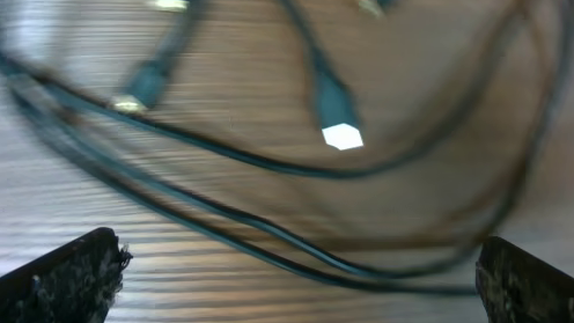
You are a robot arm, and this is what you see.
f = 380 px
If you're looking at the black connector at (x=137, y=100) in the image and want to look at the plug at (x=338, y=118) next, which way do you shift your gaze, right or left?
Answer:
right
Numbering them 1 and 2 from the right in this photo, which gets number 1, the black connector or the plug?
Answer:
the plug
